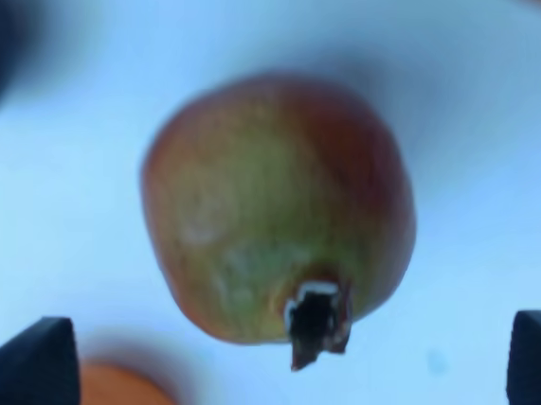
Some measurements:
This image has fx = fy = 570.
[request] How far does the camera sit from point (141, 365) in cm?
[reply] 24 centimetres
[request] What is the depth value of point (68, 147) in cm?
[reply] 21 centimetres
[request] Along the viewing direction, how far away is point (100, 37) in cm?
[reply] 19 centimetres
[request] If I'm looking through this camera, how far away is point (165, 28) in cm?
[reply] 19 centimetres
